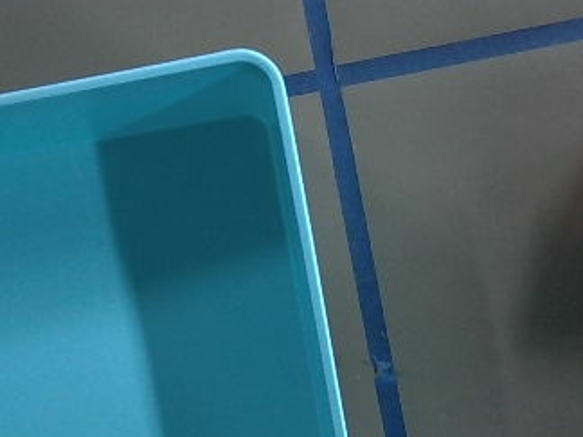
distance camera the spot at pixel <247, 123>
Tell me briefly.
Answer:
Close to 14.8 inches.
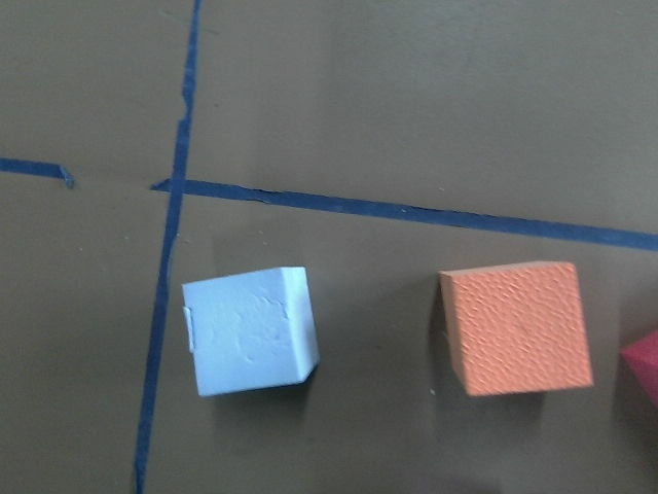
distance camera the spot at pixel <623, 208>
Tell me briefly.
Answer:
Close to 11.3 inches.
